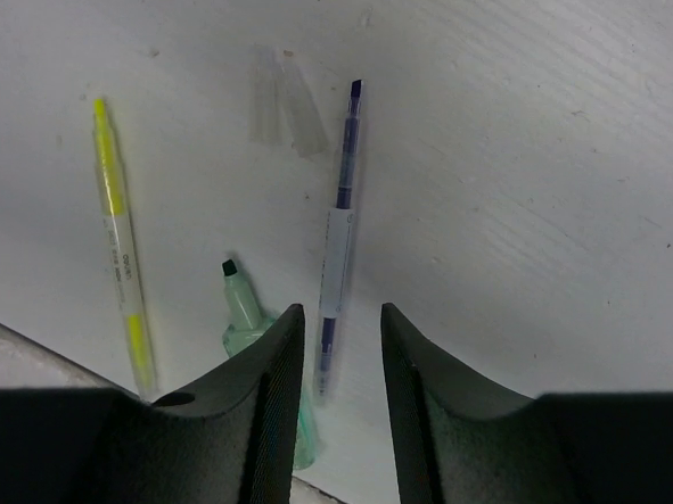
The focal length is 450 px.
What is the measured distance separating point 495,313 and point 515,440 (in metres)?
0.148

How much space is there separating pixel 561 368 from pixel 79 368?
233 mm

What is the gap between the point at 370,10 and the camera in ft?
0.478

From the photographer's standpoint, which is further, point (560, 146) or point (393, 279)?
point (393, 279)

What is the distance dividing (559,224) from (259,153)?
0.116 metres

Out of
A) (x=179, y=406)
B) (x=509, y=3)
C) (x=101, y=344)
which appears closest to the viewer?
(x=179, y=406)

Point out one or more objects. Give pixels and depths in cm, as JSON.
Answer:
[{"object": "uncapped green marker", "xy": [244, 303], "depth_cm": 19.2}, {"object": "yellow pen", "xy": [121, 245], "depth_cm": 19.2}, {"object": "blue-and-white pen", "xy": [336, 245], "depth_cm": 17.7}]

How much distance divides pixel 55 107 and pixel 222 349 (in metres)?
0.123

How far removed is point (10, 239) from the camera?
20.5cm

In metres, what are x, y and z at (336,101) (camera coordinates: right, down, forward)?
(0.000, -0.053, 0.159)

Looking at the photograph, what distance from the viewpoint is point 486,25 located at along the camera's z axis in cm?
14.2

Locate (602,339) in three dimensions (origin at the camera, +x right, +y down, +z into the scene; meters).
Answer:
(0.109, 0.036, 0.179)

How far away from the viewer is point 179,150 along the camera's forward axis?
0.175 meters

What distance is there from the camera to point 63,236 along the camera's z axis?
0.657 ft

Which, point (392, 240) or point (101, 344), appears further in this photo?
point (101, 344)

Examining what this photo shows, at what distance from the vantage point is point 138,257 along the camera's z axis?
199 millimetres

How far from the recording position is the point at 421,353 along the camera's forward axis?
10.5 cm

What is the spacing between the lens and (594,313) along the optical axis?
175 mm
